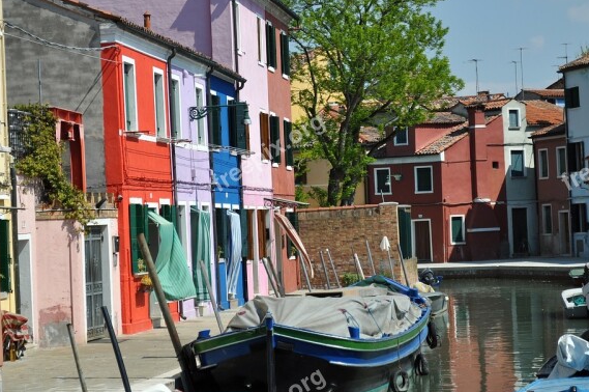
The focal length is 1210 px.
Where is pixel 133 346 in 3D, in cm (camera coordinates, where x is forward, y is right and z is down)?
(2140, -285, 266)

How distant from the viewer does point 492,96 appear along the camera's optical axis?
7065cm

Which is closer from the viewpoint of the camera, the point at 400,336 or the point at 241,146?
the point at 400,336

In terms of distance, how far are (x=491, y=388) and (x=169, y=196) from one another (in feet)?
30.7

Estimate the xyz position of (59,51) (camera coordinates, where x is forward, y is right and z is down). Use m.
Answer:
(23.91, -4.65, -2.86)

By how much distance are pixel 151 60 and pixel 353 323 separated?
9.26 m

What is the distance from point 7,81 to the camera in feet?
78.5

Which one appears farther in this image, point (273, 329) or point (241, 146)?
point (241, 146)

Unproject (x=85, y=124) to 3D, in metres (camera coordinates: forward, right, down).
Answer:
(23.91, -4.14, -1.40)

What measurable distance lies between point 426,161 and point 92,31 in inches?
1454

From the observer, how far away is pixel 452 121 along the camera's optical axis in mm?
61943

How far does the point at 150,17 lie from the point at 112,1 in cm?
117

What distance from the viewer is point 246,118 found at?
30235mm

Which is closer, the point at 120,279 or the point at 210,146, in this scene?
the point at 120,279

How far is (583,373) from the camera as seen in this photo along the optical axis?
47.2ft

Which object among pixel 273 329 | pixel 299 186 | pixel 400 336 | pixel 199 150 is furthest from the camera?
pixel 299 186

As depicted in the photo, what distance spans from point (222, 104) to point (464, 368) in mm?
11104

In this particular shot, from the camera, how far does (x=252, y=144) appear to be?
34301mm

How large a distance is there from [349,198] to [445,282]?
5.88 meters

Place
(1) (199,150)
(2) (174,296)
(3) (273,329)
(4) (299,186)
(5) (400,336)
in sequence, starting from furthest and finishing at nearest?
(4) (299,186)
(1) (199,150)
(2) (174,296)
(5) (400,336)
(3) (273,329)

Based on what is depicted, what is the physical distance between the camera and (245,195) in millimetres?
33250

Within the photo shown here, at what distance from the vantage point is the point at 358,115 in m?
44.9

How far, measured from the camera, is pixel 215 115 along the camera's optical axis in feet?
99.5
